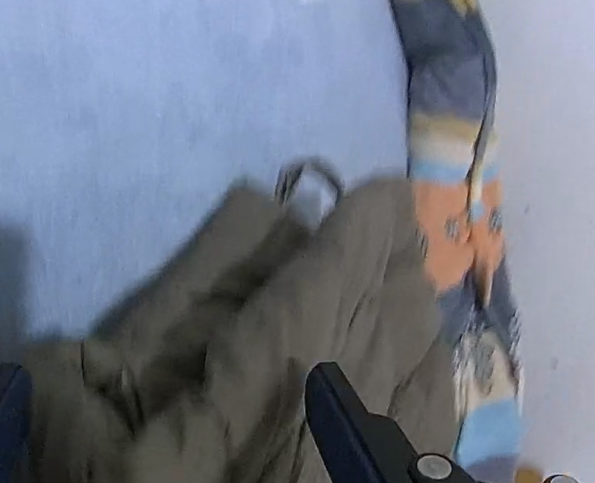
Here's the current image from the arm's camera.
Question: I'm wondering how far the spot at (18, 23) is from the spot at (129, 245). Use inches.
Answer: 3.9 in.

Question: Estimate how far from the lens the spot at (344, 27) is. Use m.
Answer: 0.439 m.

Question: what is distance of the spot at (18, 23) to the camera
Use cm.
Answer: 13.2 cm.

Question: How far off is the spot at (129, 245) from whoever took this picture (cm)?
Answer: 18.9 cm.

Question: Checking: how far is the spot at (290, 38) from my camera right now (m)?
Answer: 0.322 m.

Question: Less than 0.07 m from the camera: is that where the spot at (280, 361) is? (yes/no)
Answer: No.

